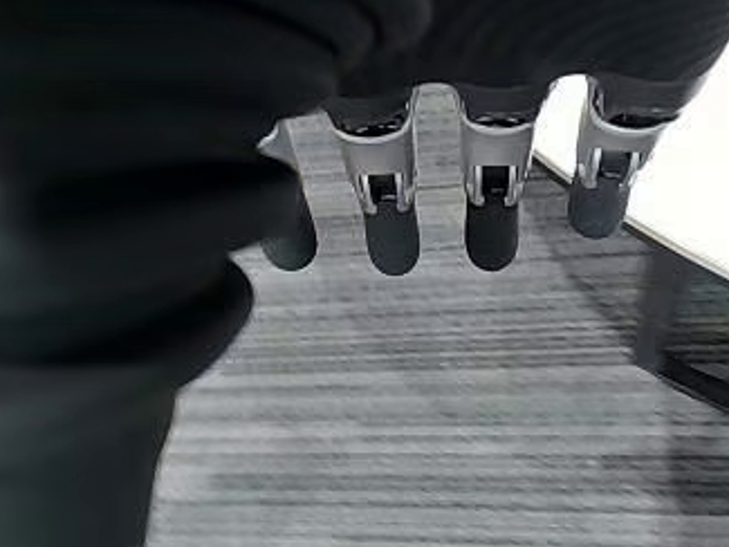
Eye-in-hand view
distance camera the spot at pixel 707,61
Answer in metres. around 0.097 m
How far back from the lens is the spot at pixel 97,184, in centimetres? around 5.6 cm
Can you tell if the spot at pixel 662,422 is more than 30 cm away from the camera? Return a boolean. true
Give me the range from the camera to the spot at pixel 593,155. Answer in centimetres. around 15.1 cm
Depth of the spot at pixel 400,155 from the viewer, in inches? around 6.0 in
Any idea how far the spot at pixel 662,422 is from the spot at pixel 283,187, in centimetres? around 57.0 cm
